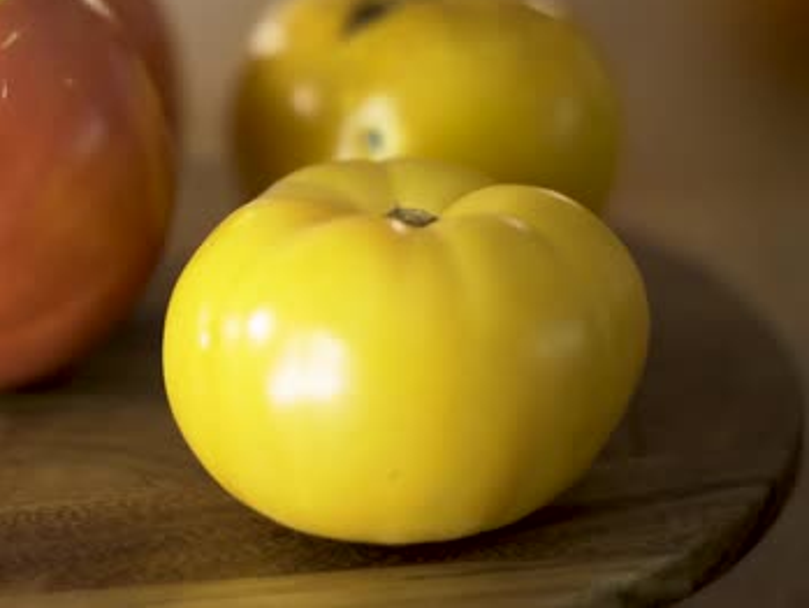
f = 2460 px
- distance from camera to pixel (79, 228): 474 mm
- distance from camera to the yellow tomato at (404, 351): 412 mm
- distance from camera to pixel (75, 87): 474 mm
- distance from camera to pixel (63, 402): 500 mm
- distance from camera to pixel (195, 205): 613 mm
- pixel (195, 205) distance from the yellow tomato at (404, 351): 205 mm
